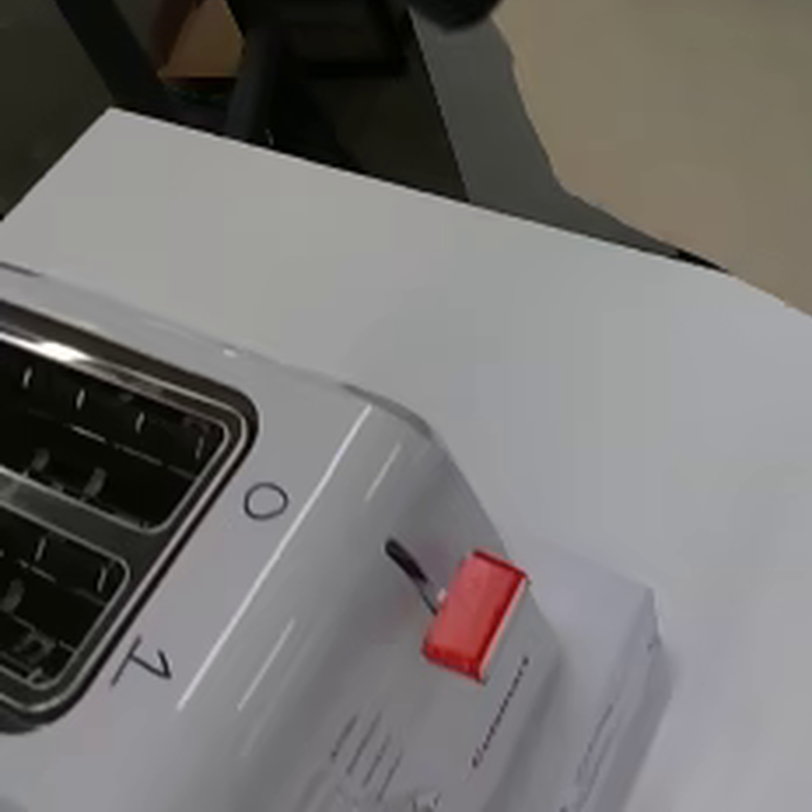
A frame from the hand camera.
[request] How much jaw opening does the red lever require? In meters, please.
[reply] 0.020
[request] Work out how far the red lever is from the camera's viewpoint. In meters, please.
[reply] 0.323
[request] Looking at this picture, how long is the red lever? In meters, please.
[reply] 0.036
